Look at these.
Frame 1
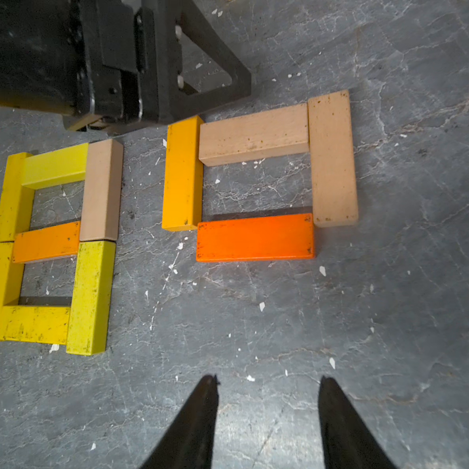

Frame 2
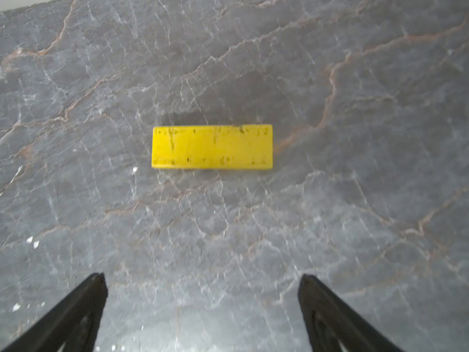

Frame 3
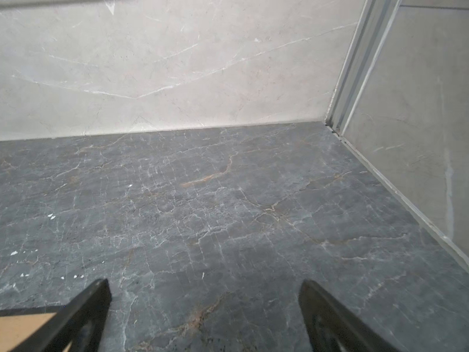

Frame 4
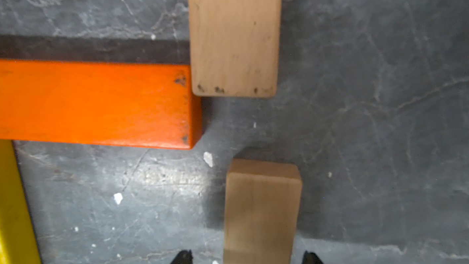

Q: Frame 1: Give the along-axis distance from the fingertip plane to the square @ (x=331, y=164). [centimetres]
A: 12 cm
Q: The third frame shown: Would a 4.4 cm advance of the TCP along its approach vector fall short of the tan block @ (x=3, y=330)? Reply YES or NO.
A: NO
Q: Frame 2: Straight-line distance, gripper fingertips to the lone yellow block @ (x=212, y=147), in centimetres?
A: 9 cm
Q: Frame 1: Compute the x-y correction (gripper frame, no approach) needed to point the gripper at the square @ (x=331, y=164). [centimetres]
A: Right 4 cm, up 5 cm
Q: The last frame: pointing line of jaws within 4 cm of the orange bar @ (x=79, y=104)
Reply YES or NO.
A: NO
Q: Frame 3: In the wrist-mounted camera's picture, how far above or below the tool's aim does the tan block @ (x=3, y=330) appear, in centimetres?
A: Down 10 cm
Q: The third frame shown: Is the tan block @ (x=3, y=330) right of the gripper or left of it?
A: Left
